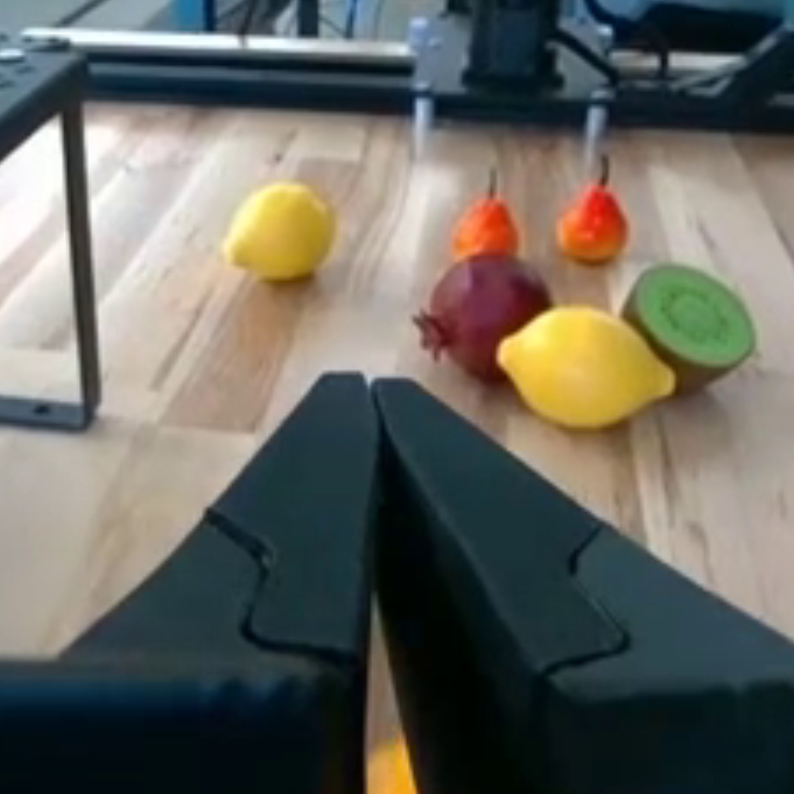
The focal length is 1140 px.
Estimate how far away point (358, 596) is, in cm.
6.6
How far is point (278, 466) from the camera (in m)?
0.08
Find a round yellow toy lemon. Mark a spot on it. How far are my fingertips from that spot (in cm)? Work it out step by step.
Where the fingertips would meet: at (367, 451), depth: about 11.0 cm
Round yellow toy lemon: at (578, 362), depth: about 40.2 cm
Ahead = object depth - fingertip depth = 40.2 - 11.0 = 29.2 cm
Right of the fingertips: about 10.2 cm
Down from the fingertips: about 1.9 cm
Distance = sqrt(ahead^2 + right^2 + down^2) = sqrt(29.2^2 + 10.2^2 + 1.9^2) = 31.0 cm
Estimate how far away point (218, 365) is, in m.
0.46
